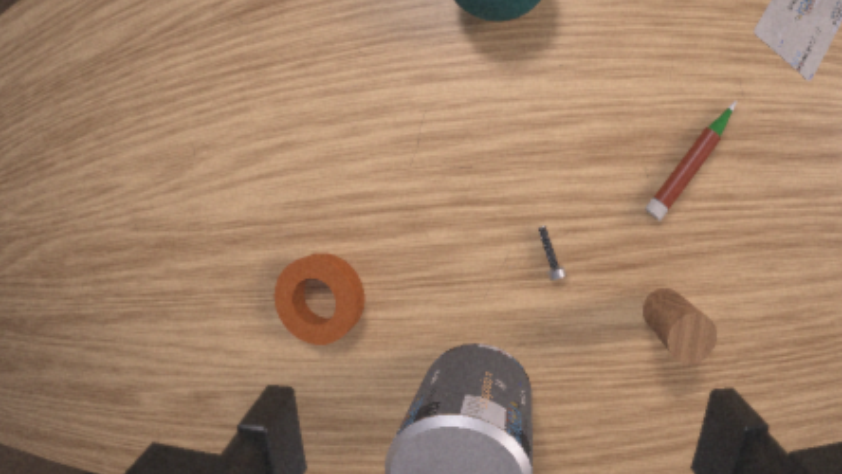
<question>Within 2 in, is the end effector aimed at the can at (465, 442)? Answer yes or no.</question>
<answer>No</answer>
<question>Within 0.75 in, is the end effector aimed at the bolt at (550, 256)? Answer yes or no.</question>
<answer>No</answer>
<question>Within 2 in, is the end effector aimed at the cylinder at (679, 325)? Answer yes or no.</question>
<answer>No</answer>
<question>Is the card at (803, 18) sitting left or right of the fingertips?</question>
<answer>Right, as far as I can tell.</answer>
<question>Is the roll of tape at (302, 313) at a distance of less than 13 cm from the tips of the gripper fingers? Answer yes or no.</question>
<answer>No</answer>
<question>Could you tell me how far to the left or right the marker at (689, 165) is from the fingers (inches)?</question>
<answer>Roughly 4.9 in to the right for the marker at (689, 165).</answer>
